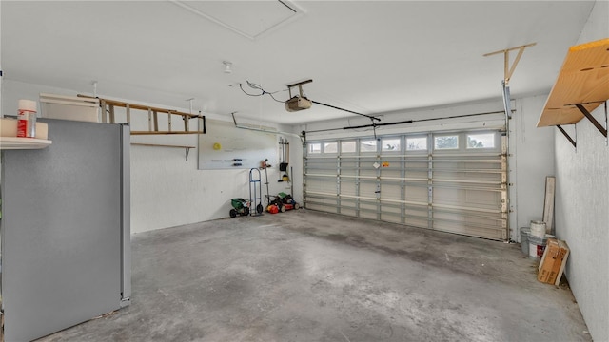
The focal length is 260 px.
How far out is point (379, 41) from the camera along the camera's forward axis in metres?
2.62

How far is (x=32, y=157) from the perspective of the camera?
2088 mm

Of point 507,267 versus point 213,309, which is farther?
point 507,267

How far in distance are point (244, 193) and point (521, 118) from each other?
6.49m

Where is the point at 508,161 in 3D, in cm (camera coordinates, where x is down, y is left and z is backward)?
(-17, -387, -487)

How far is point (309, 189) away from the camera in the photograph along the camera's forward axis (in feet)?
27.0

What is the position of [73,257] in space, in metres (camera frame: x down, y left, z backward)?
(0.76, 2.02, -2.25)

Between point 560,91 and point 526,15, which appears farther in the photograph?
point 526,15

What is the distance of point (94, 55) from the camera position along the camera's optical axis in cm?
298

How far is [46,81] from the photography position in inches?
155

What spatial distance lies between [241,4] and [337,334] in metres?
2.81

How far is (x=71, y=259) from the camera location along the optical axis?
7.34 ft

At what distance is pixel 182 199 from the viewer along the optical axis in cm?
595

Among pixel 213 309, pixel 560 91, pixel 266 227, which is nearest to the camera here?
pixel 560 91

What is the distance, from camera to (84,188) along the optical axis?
2312 millimetres

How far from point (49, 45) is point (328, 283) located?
4058mm

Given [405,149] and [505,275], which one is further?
[405,149]

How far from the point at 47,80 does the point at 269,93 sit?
132 inches

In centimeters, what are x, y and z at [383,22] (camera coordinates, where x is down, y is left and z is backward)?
(-131, -70, -227)

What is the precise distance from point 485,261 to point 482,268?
1.07 feet

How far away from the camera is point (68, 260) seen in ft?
7.29

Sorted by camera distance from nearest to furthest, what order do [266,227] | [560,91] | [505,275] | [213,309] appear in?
[560,91] → [213,309] → [505,275] → [266,227]

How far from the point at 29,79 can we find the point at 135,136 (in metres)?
1.67
